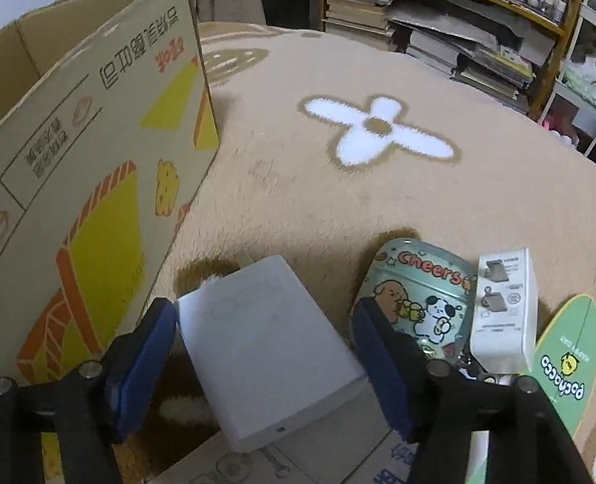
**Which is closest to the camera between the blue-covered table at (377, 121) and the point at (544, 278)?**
Blue-covered table not found

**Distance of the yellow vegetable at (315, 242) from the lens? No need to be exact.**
Not in this picture

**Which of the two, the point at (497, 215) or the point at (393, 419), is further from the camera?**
The point at (497, 215)

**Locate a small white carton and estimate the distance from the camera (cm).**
(505, 307), 11 centimeters

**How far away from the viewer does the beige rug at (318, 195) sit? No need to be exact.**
18 centimeters

